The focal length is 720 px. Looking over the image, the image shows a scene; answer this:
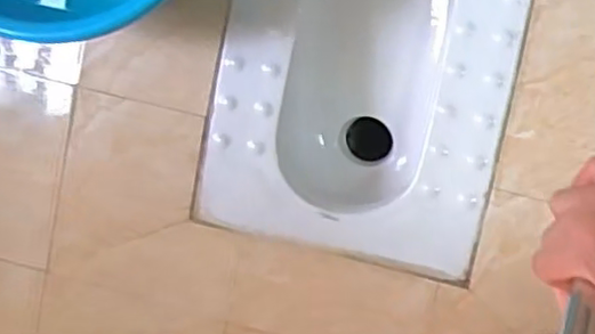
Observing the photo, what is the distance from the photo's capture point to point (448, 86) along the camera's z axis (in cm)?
100.4

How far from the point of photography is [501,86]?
975 mm

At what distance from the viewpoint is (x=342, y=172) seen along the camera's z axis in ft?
3.69

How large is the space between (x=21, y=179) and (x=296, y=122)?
50.3 centimetres

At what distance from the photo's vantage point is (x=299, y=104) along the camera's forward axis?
1.11 meters

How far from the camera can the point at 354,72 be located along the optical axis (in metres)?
1.15

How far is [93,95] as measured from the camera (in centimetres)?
115.2

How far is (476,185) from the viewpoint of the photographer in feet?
3.32

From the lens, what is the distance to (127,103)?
45.80 inches

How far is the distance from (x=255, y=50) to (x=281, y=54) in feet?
0.12

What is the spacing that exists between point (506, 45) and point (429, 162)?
0.661 feet

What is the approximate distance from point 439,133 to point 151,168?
1.418ft

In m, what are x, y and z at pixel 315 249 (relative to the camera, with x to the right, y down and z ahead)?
(0.030, 0.124, 1.122)

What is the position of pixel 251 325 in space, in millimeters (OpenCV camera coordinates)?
(-65, 239, 1145)

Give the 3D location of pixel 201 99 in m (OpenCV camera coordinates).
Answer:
(-0.149, -0.109, 1.187)

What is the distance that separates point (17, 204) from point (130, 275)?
269 mm

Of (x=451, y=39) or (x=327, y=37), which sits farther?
(x=327, y=37)

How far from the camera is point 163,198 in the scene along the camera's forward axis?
1152 millimetres

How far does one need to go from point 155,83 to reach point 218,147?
0.15 m

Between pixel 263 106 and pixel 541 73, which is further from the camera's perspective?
pixel 263 106
